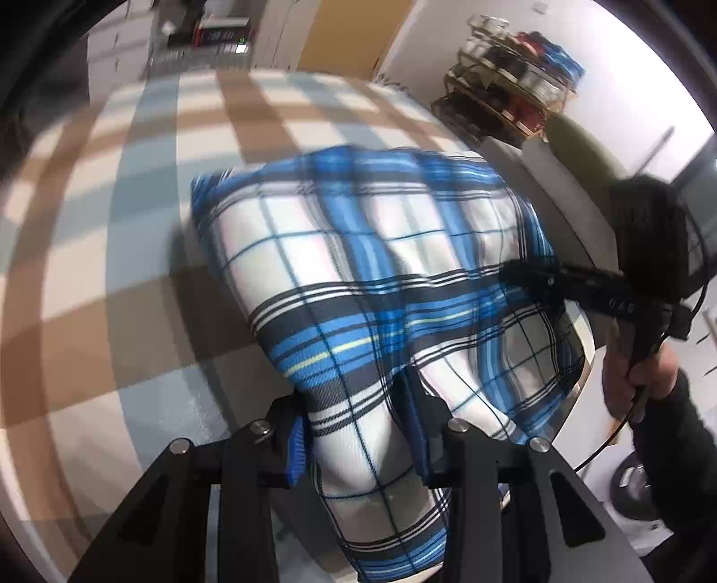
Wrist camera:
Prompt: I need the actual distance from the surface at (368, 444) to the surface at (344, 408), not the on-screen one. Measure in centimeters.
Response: 1.6 centimeters.

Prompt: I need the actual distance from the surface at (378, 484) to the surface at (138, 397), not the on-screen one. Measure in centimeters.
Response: 12.0 centimeters.

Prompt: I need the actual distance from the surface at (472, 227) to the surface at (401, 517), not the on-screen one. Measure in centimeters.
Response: 17.2 centimeters.

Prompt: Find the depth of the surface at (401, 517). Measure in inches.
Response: 3.3 inches.

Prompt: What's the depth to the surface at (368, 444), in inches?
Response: 3.6 inches.

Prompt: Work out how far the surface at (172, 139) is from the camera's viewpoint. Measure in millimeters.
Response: 172 millimeters.

